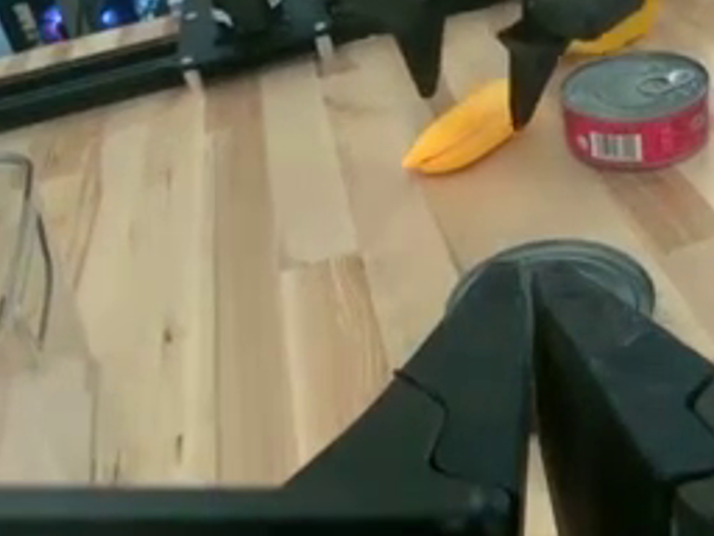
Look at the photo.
Of left or right, which half of the picture contains the banana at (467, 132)? -> right
Which direction, left or right, would you tug the banana to get it farther from the middle of the image? -> right
